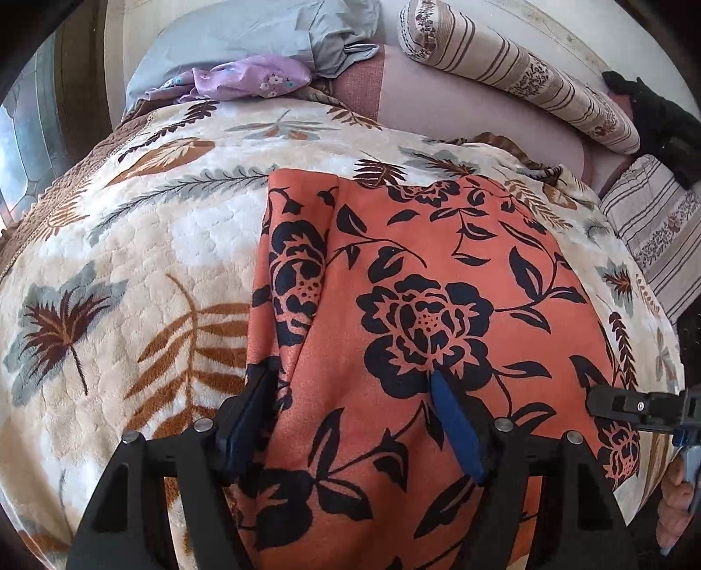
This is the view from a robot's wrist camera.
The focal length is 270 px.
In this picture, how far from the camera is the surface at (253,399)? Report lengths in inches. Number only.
3.4
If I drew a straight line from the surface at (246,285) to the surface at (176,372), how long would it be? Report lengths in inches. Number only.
2.9
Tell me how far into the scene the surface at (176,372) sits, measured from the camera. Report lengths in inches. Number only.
4.6
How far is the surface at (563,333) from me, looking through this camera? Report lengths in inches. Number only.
4.5
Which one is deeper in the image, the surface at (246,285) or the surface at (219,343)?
surface at (246,285)
